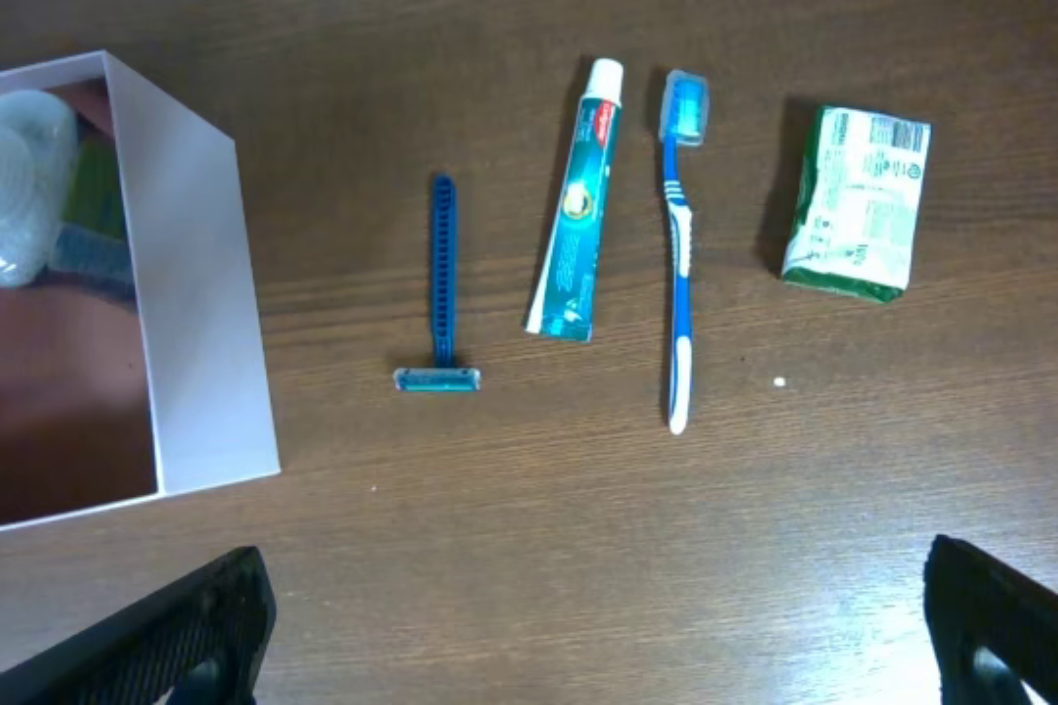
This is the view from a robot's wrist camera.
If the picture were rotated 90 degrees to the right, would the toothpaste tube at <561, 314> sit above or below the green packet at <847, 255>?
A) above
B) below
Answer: A
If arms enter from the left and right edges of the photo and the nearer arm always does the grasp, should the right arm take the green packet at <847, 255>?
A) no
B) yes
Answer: B
